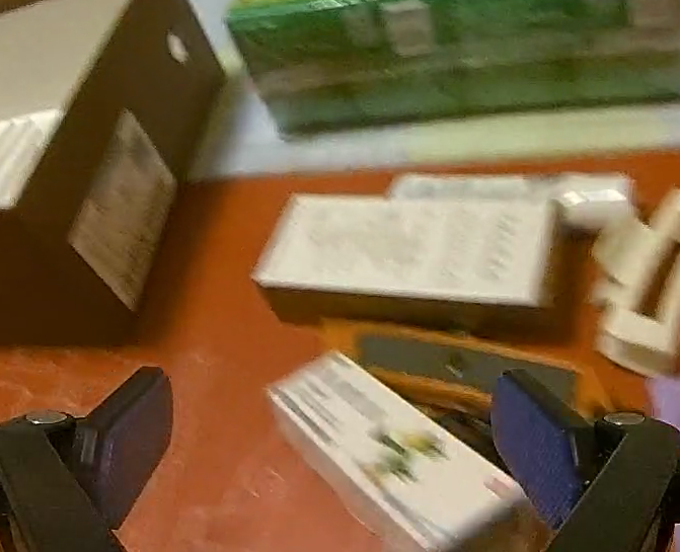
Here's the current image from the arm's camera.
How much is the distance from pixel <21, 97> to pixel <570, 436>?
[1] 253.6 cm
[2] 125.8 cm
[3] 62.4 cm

3

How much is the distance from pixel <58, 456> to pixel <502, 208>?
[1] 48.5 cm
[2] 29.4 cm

2

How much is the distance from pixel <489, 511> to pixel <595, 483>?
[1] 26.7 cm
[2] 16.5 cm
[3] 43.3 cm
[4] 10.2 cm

2

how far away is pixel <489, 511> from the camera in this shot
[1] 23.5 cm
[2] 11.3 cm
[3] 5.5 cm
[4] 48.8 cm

1

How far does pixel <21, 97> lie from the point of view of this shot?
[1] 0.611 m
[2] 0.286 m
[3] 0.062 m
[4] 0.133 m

1

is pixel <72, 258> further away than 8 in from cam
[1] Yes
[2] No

1

